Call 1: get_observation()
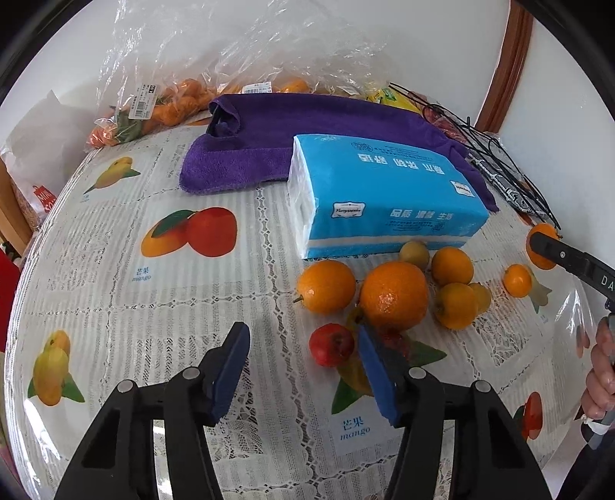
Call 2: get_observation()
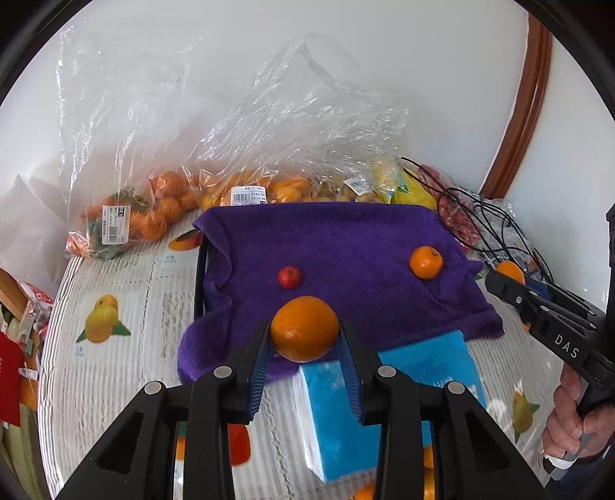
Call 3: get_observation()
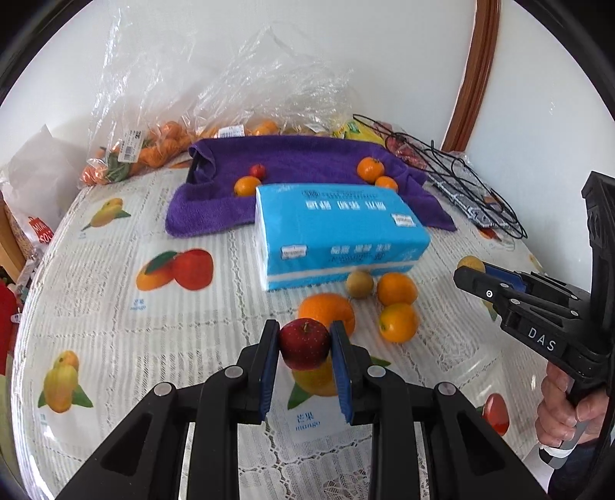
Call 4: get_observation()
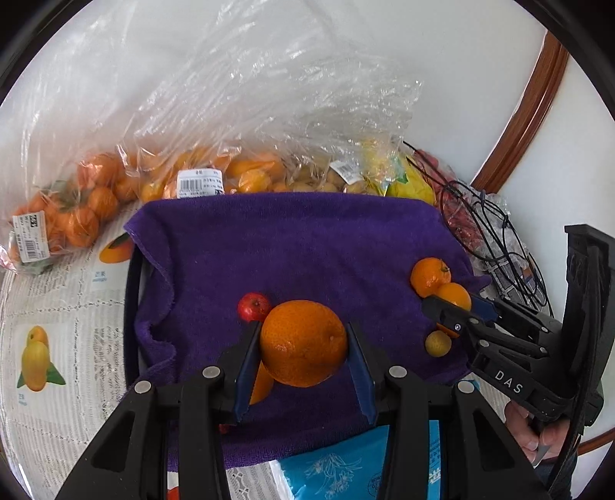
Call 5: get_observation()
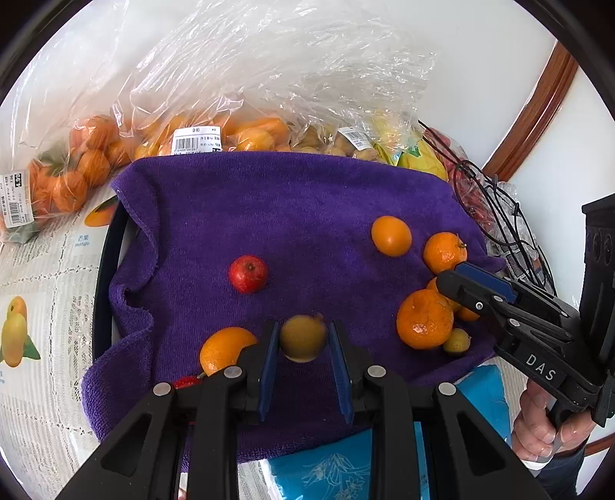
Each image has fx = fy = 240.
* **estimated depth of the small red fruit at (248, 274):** 13.7 cm
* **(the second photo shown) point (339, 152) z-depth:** 30.8 cm
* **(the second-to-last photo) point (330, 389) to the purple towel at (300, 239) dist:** 13.9 cm
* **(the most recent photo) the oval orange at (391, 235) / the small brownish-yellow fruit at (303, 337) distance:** 11.8 cm
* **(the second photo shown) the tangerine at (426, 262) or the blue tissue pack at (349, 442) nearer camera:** the blue tissue pack
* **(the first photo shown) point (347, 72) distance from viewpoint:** 30.4 cm
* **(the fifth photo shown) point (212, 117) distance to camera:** 16.0 cm
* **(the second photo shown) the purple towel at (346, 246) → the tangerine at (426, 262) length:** 10.5 cm
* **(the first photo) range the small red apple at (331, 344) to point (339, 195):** 7.8 cm
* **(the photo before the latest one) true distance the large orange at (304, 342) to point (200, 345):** 9.9 cm
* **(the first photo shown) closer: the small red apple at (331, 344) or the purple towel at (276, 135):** the small red apple
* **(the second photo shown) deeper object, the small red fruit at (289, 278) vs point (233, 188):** point (233, 188)
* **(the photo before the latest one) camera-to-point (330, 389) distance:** 15.6 cm
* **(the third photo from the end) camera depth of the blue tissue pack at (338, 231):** 17.8 cm
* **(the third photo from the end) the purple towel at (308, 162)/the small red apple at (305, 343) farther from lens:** the purple towel
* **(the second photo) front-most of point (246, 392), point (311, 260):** point (246, 392)
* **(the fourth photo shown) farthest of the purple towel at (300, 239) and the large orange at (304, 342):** the purple towel
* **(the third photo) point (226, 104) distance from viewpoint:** 32.3 cm
